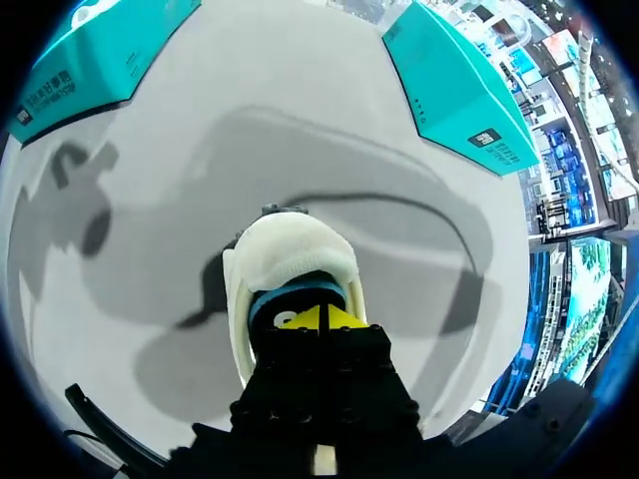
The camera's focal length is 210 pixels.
The point at (234, 127) lies at roughly 18 cm from the camera.
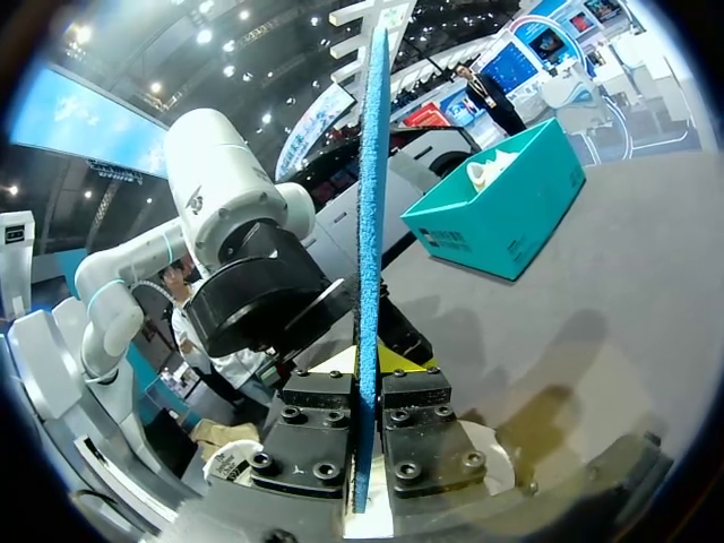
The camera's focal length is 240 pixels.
The point at (432, 179) lies at roughly 70 cm from the camera.
